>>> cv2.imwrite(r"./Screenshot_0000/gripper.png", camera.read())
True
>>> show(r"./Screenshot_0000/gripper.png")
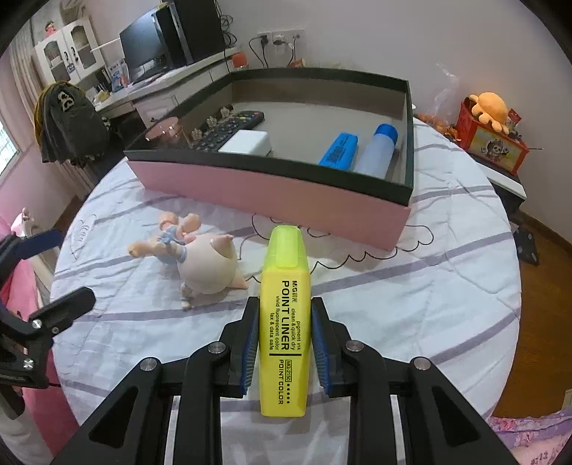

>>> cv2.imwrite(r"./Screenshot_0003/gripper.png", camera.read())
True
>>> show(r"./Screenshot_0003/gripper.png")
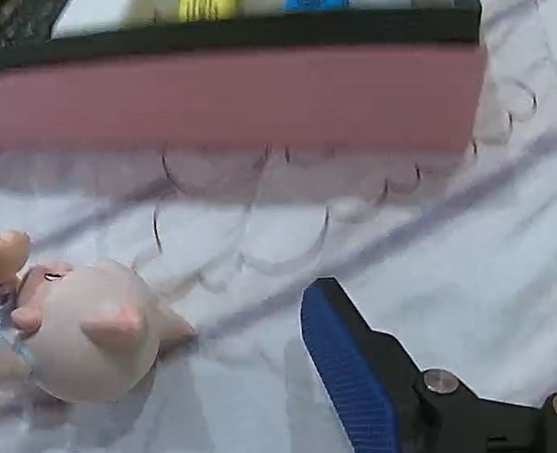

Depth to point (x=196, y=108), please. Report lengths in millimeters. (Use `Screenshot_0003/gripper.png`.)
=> 160
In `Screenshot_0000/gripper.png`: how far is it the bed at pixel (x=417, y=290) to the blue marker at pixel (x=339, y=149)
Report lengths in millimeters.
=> 137
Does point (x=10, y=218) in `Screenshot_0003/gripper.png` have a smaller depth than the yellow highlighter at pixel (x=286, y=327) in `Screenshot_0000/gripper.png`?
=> no
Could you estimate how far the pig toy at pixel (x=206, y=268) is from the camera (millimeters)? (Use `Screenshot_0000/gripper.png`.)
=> 123
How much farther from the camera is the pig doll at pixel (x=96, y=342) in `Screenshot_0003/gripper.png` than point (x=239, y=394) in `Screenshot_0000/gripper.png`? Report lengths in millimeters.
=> 53
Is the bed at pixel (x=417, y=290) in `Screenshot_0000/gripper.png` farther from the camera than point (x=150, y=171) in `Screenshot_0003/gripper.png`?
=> no
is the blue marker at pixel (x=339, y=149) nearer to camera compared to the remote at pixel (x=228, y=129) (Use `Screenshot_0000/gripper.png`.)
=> yes
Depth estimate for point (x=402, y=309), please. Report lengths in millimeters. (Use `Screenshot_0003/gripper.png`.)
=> 139
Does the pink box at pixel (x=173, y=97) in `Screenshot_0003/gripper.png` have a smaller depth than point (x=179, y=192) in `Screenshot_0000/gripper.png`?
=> yes
